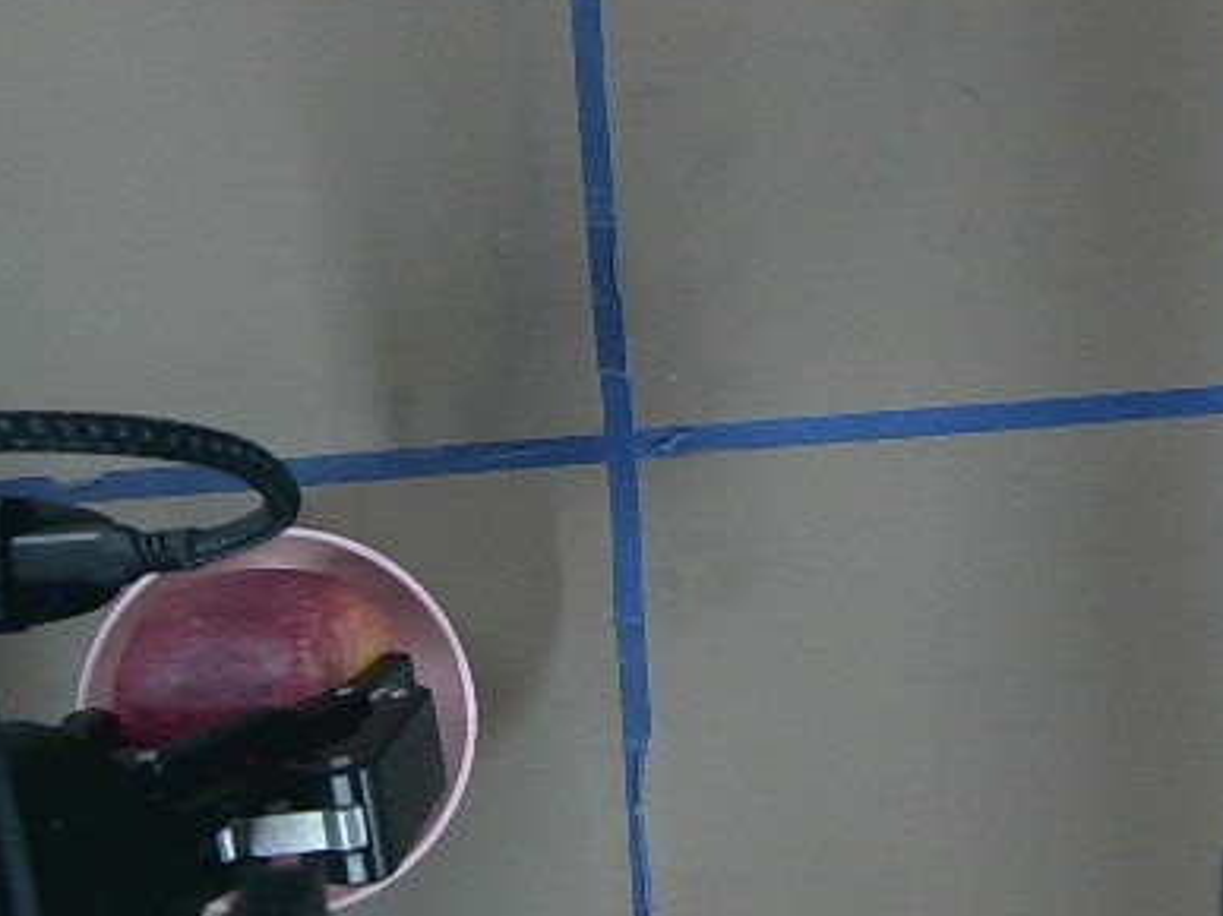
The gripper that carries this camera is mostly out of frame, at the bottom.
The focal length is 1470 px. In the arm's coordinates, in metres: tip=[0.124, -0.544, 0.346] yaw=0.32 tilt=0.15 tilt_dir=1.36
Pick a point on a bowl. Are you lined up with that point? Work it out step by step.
Bowl: pixel (380, 579)
Spot straight below the gripper: (629, 559)
Gap right in the picture: about -0.080 m
Gap up in the picture: about -0.001 m
Picture right, in the arm's axes = (cos(yaw), sin(yaw)) = (cos(0.32), sin(0.32)) = (0.949, 0.315)
Picture up, in the arm's axes = (-sin(yaw), cos(yaw)) = (-0.315, 0.949)
Move = gap right * picture right + gap up * picture up = -0.080 * (0.949, 0.315) + (-0.001) * (-0.315, 0.949) = (-0.076, -0.026) m
Goal = tip + move = (0.124, -0.544) + (-0.076, -0.026) = (0.048, -0.570) m
Length of the move = sqrt((-0.076)^2 + (-0.026)^2) = 0.080 m
Lined up (within 0.02 m)? 0.080 >= 0.02, so no
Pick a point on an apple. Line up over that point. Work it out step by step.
Apple: pixel (225, 645)
Spot straight below the gripper: (629, 559)
Gap right in the picture: about -0.118 m
Gap up in the picture: about -0.013 m
Picture right, in the arm's axes = (cos(yaw), sin(yaw)) = (cos(0.32), sin(0.32)) = (0.949, 0.315)
Picture up, in the arm's axes = (-sin(yaw), cos(yaw)) = (-0.315, 0.949)
Move = gap right * picture right + gap up * picture up = -0.118 * (0.949, 0.315) + (-0.013) * (-0.315, 0.949) = (-0.108, -0.050) m
Goal = tip + move = (0.124, -0.544) + (-0.108, -0.050) = (0.016, -0.594) m
Length of the move = sqrt((-0.108)^2 + (-0.050)^2) = 0.119 m
Lined up already (within 0.02 m)? 0.119 >= 0.02, so no
